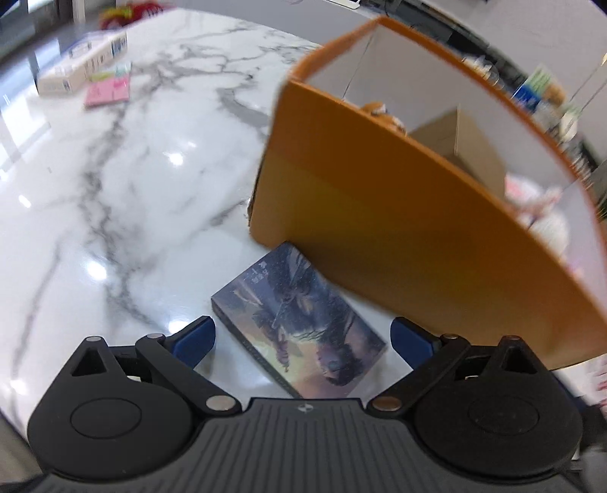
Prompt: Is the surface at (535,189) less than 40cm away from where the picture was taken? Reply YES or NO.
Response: YES

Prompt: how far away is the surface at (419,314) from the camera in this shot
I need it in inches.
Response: 6.4

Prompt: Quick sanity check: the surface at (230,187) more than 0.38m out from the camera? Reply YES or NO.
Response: NO

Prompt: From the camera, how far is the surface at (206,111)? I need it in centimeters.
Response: 22.1

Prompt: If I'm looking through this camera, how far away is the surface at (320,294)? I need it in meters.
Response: 0.148

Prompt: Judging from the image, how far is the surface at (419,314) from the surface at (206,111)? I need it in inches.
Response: 9.4

